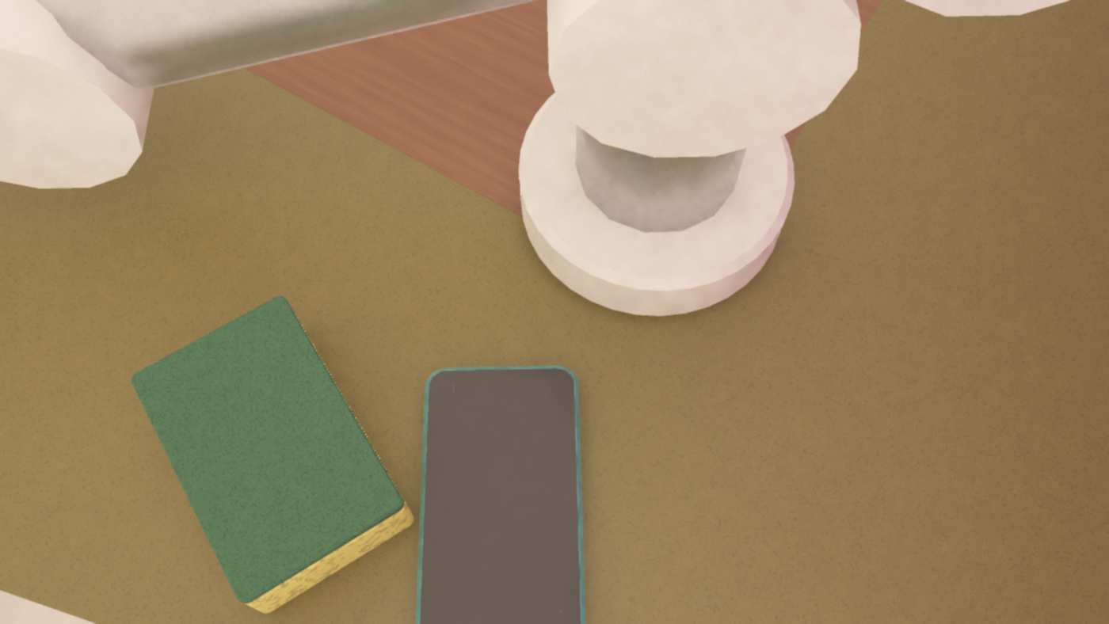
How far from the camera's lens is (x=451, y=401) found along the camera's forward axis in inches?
17.29

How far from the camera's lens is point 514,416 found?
1.430 ft

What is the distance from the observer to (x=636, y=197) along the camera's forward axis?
0.421 meters

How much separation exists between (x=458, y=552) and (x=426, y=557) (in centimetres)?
1.3

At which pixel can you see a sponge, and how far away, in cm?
[270, 455], 40.2 cm

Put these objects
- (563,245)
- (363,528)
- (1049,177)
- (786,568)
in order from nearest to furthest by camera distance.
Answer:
1. (363,528)
2. (786,568)
3. (563,245)
4. (1049,177)

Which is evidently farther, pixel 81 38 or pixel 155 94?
pixel 155 94

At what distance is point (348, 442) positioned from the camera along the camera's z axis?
0.404 meters

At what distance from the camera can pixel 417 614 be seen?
0.401 meters

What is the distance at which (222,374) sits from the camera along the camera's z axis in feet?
1.370

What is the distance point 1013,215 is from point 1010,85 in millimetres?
81

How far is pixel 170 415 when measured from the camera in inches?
16.15

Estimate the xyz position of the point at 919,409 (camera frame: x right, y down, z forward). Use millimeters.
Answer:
(166, 45, 444)

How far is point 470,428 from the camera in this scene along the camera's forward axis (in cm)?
43.4

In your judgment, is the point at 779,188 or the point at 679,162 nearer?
the point at 679,162

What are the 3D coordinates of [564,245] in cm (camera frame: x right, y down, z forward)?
(0.4, -3.0, 44.2)

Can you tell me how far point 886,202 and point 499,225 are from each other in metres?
0.194

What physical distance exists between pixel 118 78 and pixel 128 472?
172mm
